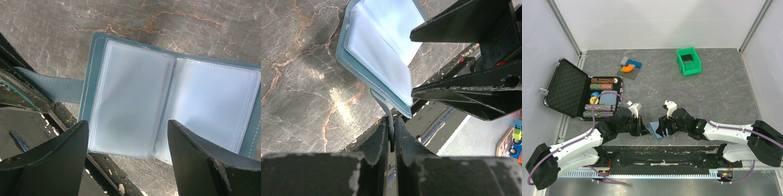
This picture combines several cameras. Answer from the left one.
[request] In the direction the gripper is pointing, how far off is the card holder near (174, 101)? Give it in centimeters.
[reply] Around 2.8 centimeters
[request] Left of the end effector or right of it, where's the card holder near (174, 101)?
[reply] Right
